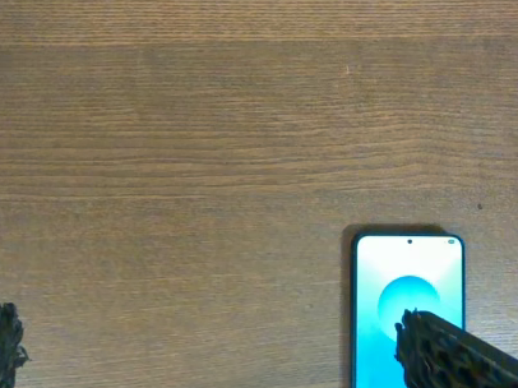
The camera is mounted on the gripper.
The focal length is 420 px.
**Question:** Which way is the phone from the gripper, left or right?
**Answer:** right

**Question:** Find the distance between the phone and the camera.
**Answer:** 27.7 cm

